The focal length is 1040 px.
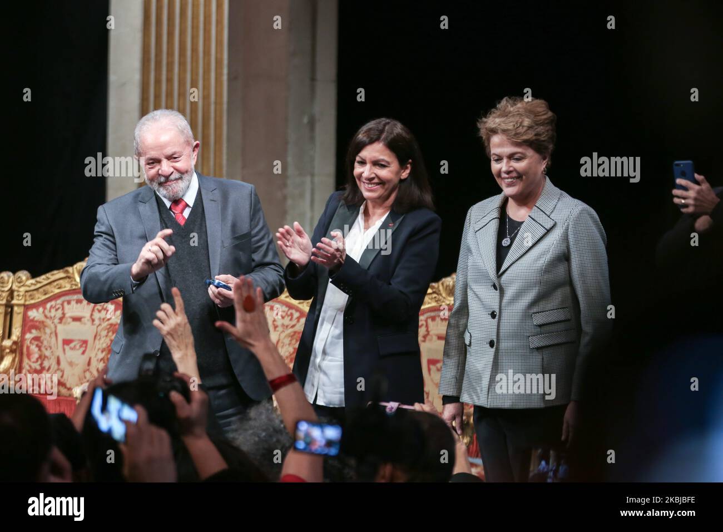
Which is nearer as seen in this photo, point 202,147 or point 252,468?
point 252,468

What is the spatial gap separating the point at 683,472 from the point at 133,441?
233cm

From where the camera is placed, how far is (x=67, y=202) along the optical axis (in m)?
5.11

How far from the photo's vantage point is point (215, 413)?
4336mm

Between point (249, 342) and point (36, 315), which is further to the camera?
point (36, 315)

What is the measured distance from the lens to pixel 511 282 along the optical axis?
4.13 meters

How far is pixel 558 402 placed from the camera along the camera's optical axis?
165 inches

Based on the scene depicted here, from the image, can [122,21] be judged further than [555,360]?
Yes

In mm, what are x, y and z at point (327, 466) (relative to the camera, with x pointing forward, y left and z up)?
(4445, 143, -853)

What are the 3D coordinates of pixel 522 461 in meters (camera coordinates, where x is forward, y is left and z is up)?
(4.18, -0.65, -0.78)

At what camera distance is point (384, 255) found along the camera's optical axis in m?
4.24

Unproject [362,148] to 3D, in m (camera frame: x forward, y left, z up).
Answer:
(4.29, -0.01, 0.48)

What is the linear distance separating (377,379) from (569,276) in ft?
2.83

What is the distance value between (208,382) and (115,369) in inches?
15.6

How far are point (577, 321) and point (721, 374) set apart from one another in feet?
2.90

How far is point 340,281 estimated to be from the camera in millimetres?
4086

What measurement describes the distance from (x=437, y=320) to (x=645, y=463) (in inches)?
44.0

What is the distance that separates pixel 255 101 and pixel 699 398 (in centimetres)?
249

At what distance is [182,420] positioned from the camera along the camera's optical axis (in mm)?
3230

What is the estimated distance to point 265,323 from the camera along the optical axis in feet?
12.0

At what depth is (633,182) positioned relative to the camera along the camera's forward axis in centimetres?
461
